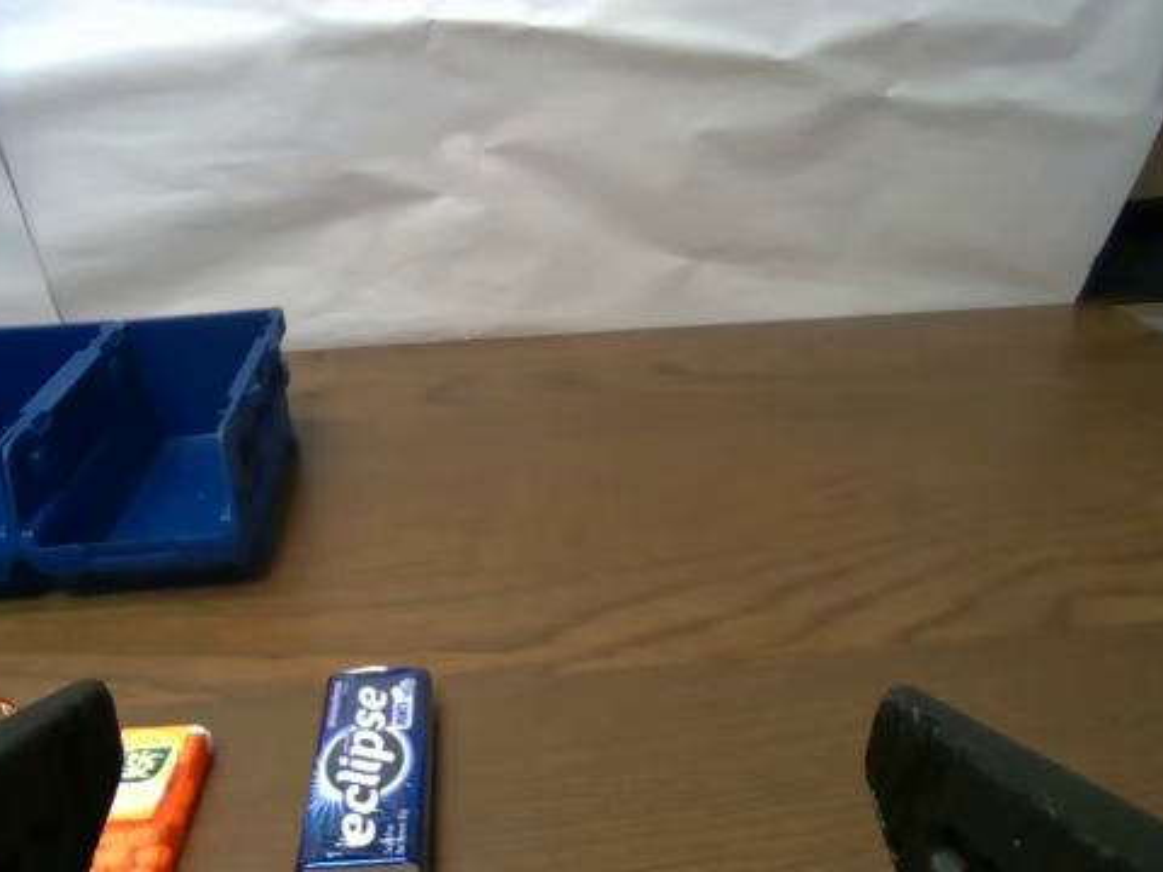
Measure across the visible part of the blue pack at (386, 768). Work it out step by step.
Real size ~ 3.9 cm
Edge pixels: (313, 767), (429, 769)
Size in the image = sqrt((429 - 313)**2 + (769 - 767)**2) = 116 px
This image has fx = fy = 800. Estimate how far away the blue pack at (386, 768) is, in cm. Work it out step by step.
Distance = focal length * real size / size in the image = 800 * 3.9 / 116 = 26.9 cm
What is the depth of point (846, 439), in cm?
47.6
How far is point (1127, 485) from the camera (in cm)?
42.2
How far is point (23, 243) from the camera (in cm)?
56.7
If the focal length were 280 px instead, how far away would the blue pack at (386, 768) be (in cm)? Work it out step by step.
Distance = focal length * real size / size in the image = 280 * 3.9 / 116 = 9.4 cm
